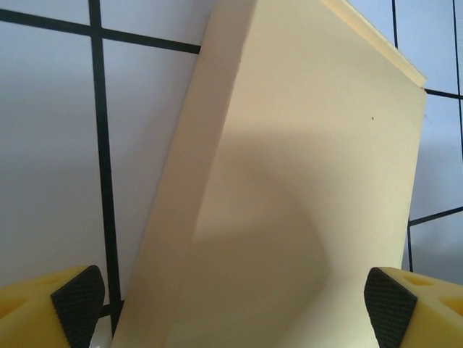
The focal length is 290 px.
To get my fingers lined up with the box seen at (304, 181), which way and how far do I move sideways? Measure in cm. Looks like 2.6 cm to the right.
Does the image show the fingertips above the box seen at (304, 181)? No.
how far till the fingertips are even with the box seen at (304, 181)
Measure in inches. About 1.1 in, forward only.
